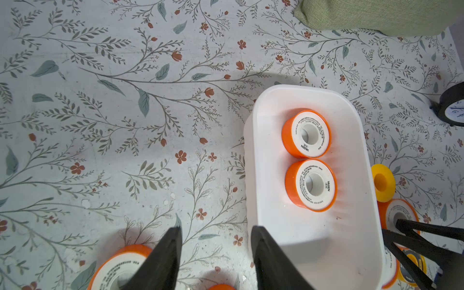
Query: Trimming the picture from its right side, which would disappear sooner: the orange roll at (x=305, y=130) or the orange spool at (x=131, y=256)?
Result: The orange roll.
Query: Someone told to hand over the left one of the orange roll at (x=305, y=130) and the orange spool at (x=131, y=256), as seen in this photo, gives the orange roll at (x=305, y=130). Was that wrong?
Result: Yes.
